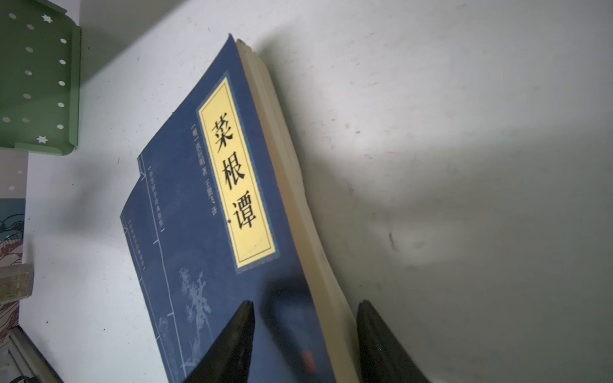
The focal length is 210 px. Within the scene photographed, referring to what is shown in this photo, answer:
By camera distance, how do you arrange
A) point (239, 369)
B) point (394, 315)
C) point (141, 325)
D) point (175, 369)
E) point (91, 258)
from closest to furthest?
point (239, 369), point (394, 315), point (175, 369), point (141, 325), point (91, 258)

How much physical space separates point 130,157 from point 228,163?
185 mm

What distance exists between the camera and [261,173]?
100mm

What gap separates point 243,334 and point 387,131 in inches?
3.88

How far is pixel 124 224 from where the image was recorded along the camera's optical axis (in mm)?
210

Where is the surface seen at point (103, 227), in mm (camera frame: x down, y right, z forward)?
(44, -239, 255)

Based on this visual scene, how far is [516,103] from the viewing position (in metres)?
0.08

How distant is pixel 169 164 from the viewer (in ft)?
0.50

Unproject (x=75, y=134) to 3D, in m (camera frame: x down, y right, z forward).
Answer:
(-0.073, -0.334, 0.312)

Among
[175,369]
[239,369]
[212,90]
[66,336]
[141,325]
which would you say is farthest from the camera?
[66,336]

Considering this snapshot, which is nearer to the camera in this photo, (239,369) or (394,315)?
(239,369)

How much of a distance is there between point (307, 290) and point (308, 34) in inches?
4.96

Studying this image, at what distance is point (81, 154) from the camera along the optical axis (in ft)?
0.99

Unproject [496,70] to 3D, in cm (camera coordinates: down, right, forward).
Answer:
(-4.2, 7.4, 8.3)

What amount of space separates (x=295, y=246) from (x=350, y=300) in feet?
0.15

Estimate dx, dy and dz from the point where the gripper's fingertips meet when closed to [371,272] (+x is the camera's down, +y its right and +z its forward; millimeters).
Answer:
(-12, 33, 10)

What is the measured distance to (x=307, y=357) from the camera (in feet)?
0.28

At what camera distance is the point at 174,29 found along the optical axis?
7.64 inches

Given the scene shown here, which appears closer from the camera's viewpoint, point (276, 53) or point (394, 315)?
point (394, 315)

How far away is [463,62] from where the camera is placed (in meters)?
0.09

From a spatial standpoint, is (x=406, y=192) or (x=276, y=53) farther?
(x=276, y=53)

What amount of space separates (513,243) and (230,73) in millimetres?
143

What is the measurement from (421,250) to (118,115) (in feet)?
1.05

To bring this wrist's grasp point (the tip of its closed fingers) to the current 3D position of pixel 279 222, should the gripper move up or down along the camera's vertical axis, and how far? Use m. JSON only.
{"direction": "up", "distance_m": 0.036}

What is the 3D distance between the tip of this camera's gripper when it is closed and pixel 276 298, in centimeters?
1.3

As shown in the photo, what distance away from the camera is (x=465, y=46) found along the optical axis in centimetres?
8.7

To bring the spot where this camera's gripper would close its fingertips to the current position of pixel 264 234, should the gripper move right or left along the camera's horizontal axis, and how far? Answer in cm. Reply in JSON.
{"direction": "left", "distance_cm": 1.8}
